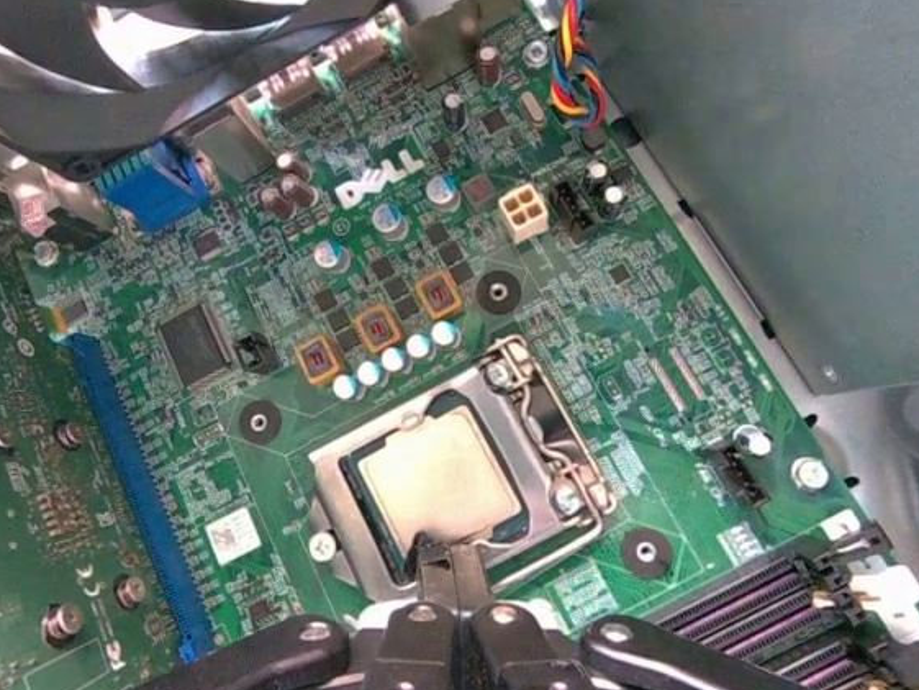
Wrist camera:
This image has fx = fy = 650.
width of the small white sticker at (x=231, y=535) in scene	13 mm
distance between the small white sticker at (x=231, y=535) and the green motherboard at (x=597, y=405)	104 mm
